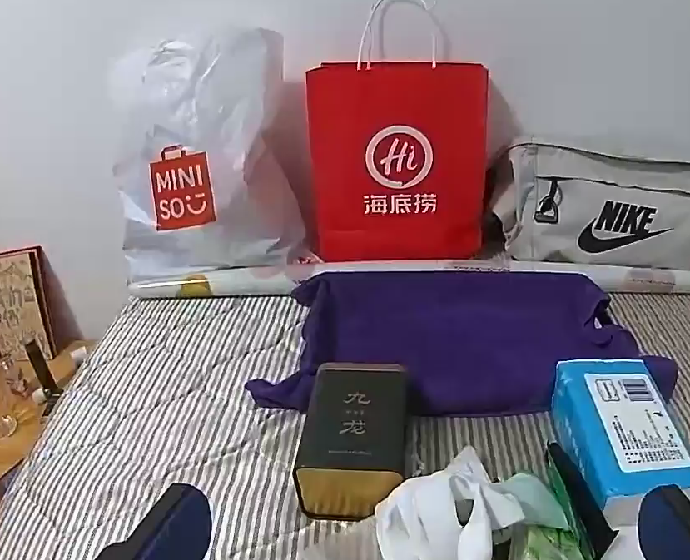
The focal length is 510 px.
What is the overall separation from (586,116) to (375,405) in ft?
1.955

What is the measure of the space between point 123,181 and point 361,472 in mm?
519

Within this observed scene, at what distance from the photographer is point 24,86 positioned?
0.712 meters

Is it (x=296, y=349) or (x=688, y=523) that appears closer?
(x=688, y=523)

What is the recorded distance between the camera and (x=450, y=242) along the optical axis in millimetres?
694

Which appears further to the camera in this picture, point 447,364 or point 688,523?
point 447,364

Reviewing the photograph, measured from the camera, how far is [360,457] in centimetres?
34.1

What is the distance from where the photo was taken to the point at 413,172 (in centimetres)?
65.2

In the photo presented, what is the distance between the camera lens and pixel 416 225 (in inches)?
27.01

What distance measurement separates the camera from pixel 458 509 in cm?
27.1

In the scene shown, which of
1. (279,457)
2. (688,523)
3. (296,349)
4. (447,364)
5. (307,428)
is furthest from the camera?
(296,349)

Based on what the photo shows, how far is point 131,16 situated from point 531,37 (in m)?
0.599

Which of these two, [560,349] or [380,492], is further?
[560,349]

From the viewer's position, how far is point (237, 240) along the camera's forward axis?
649mm

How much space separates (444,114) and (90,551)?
604 millimetres

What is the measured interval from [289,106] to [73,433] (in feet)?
1.714

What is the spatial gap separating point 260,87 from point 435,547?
0.539 meters

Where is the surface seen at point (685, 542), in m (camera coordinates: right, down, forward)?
(0.063, 0.048, 0.071)

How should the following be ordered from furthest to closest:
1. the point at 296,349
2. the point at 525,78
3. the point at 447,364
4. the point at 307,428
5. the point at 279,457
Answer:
1. the point at 525,78
2. the point at 296,349
3. the point at 447,364
4. the point at 279,457
5. the point at 307,428

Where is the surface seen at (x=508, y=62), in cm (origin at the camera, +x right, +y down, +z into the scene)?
(22.9, -32.9, 68.5)

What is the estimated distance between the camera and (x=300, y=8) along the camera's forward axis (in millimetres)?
664

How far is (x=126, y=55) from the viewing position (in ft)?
2.282

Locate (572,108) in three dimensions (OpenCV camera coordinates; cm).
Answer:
(33.9, -27.6, 70.8)
